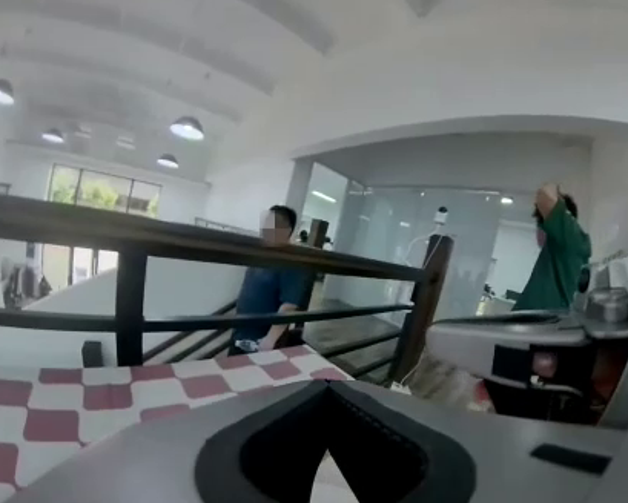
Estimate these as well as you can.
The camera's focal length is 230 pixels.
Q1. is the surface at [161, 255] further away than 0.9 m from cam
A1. Nope

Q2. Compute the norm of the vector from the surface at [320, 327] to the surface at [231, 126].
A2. Roughly 4.76 m

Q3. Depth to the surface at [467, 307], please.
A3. Roughly 2.84 m

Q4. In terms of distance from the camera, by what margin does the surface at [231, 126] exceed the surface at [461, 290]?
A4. Roughly 1.91 m

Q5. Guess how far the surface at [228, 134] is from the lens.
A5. Roughly 5.20 m

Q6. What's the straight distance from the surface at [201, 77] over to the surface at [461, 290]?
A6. Roughly 5.46 m

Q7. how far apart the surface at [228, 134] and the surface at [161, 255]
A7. Roughly 5.83 m

